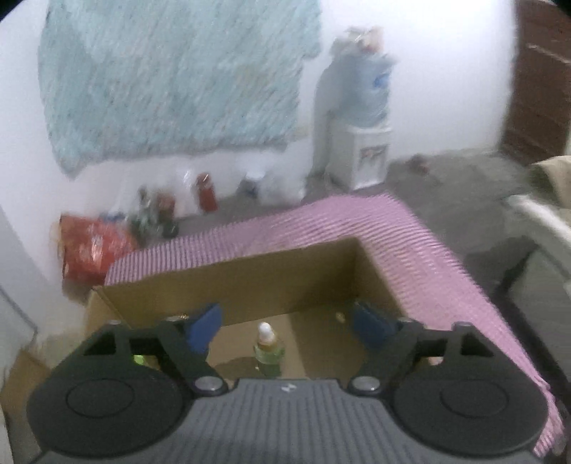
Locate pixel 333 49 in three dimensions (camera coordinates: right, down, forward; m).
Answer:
(0.240, -1.007, 1.100)

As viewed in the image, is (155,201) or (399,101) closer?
(155,201)

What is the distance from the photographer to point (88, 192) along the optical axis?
1.081m

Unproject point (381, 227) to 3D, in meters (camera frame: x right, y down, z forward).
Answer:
(0.168, -0.028, 0.454)

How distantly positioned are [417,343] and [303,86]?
1.396 m

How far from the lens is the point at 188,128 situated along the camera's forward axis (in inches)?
44.00

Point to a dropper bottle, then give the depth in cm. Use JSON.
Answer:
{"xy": [268, 351], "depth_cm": 24.6}

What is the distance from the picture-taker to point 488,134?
76.52 inches

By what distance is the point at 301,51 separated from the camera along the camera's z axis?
1.060 metres

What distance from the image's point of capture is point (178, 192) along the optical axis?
125.7cm

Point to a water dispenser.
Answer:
[360, 121]

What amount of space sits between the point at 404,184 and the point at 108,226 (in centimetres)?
161.5

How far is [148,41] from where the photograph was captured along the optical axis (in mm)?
776

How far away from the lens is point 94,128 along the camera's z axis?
0.904m

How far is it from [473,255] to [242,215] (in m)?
1.164

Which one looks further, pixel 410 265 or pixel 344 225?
pixel 344 225

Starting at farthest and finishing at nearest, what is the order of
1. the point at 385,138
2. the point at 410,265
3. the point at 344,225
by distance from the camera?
1. the point at 385,138
2. the point at 344,225
3. the point at 410,265

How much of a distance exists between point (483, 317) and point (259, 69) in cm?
127.0

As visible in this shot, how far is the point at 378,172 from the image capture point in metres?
1.440

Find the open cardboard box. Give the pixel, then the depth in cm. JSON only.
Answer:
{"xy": [249, 282], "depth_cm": 28.7}
